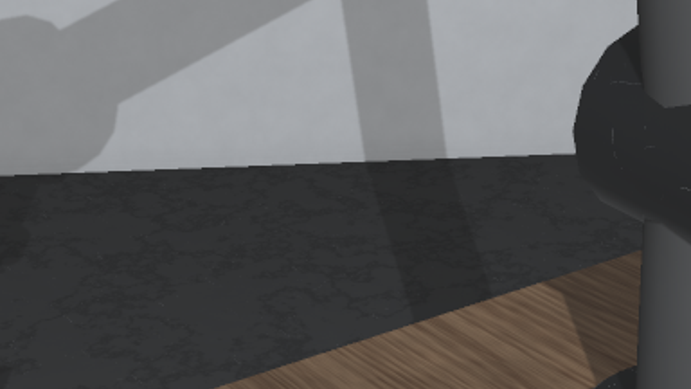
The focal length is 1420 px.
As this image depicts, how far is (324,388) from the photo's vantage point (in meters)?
0.85

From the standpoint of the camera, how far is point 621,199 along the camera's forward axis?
0.69m

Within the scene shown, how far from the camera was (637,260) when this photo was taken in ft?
3.31

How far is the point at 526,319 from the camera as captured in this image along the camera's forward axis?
3.034 ft

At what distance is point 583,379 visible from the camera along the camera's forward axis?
0.85m

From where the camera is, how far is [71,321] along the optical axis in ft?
8.85
